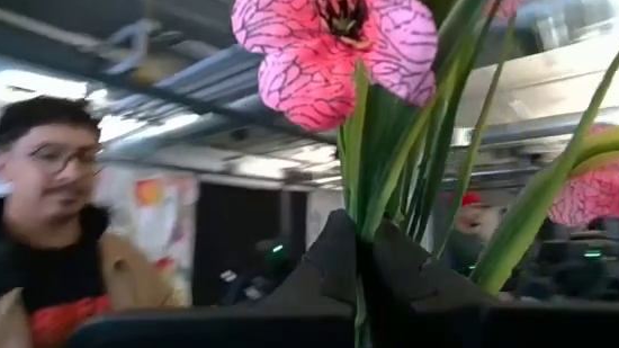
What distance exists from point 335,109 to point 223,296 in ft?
7.967

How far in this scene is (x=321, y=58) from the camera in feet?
0.279

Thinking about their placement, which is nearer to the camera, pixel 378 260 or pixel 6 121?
pixel 378 260

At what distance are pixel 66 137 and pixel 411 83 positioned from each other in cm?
69.1

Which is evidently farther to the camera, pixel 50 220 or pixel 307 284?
pixel 50 220

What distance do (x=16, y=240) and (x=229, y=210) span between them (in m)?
1.904

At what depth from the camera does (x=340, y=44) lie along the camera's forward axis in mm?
85

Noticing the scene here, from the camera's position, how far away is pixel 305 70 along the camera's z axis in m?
0.085

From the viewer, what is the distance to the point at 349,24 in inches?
3.32

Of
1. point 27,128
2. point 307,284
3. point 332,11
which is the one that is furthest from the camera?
point 27,128

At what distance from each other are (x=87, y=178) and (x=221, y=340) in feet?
2.375

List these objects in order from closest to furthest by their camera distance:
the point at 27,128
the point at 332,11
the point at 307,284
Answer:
the point at 307,284 < the point at 332,11 < the point at 27,128

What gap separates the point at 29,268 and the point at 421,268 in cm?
74.9

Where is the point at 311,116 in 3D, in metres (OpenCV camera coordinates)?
(0.000, -0.014, 0.086)

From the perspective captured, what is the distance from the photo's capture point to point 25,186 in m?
0.611

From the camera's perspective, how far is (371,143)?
0.092 m

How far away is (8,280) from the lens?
595 mm

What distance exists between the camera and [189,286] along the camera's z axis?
2169mm

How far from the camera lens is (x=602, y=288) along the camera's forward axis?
47.5 cm

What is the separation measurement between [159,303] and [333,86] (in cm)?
75.8

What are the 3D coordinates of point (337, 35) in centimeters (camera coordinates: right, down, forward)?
(0.7, -3.3, 8.5)

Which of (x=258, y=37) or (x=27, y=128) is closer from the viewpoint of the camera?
(x=258, y=37)

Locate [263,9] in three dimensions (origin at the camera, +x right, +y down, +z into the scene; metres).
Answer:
(-0.011, -0.038, 0.084)
